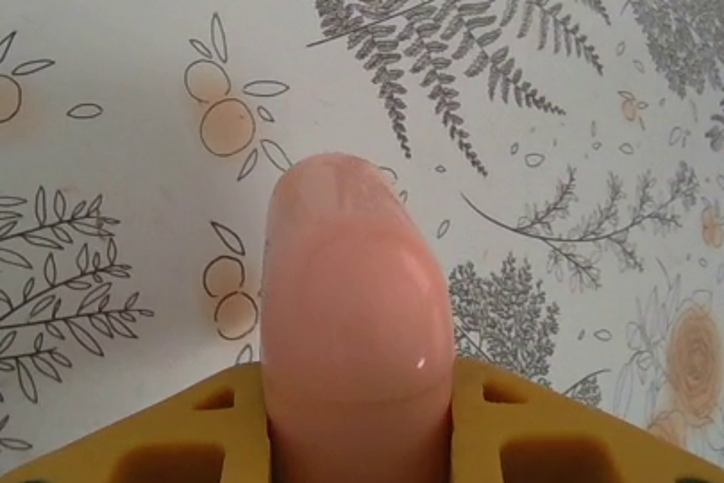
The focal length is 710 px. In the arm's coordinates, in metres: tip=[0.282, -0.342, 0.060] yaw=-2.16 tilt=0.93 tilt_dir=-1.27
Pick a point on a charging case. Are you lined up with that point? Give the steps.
Charging case: at (354, 303)
Where the gripper would land if lowered vertically: (195, 378)
Offset right in the picture ≈ -0.017 m (as if seen from straight overhead; perspective puts the point's pixel right of the landing spot)
Offset up in the picture ≈ 0.013 m
Picture right, in the arm's axes = (cos(yaw), sin(yaw)) = (cos(-2.16), sin(-2.16)) = (-0.556, -0.831)
Picture up, in the arm's axes = (-sin(yaw), cos(yaw)) = (0.831, -0.556)
Move = offset right × picture right + offset up × picture up = -0.017 × (-0.556, -0.831) + 0.013 × (0.831, -0.556) = (0.020, 0.007) m
Goal = tip + move = (0.282, -0.342) + (0.020, 0.007) = (0.302, -0.335) m
Length of the move = √(0.020² + 0.007²) = 0.021 m
Lined up (within 0.02 m)? 0.021 ≥ 0.02, so no
